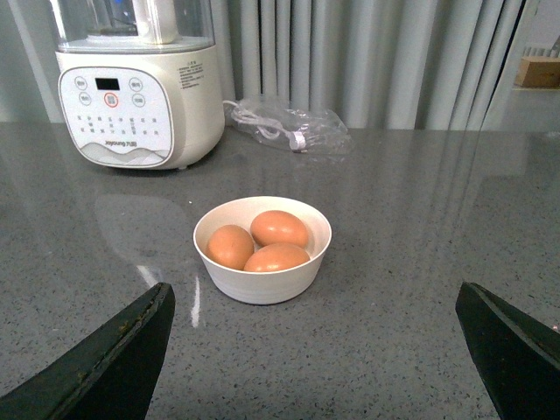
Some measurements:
Would you say the round white bowl near (262, 281) is less than 3.1 inches from the gripper's fingertips? Answer: No
